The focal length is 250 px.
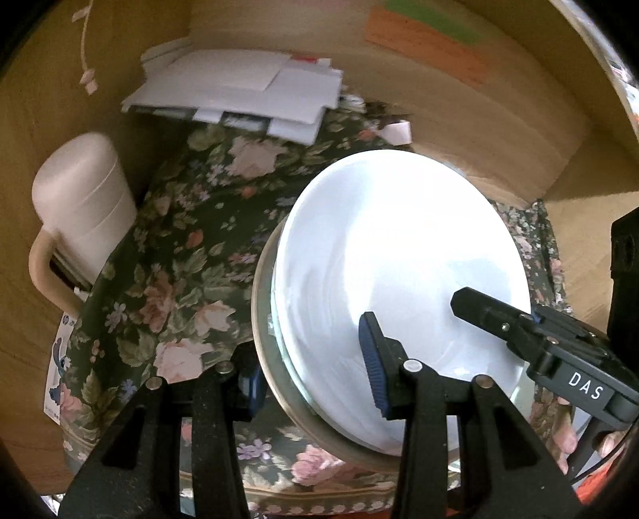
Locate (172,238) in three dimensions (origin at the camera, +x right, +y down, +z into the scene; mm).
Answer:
(-154, -20, 225)

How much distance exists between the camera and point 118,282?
0.146 m

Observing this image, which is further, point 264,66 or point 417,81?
point 417,81

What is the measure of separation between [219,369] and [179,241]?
202 millimetres

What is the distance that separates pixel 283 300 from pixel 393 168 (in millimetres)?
89

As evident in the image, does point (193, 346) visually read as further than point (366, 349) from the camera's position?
Yes

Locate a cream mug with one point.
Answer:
[84,208]

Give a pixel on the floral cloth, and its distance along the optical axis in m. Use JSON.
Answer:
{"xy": [188, 248], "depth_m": 0.227}

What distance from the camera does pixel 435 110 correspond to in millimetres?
316

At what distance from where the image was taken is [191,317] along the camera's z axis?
0.185 m

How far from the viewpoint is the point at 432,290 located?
0.464 ft

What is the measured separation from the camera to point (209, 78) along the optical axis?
0.589ft

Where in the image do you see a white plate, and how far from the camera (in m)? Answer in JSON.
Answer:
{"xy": [399, 264], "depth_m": 0.140}

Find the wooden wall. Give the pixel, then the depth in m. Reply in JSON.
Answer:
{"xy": [479, 120], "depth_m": 0.309}

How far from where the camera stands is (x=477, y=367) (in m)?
0.117

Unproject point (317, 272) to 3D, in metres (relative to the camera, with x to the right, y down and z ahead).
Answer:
(-0.001, 0.007, 0.110)

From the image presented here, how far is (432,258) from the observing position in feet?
0.477

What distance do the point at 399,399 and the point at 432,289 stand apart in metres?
0.094

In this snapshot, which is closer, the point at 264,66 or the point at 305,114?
the point at 305,114

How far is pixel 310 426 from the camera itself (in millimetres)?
73

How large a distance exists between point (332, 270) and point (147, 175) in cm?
26.2
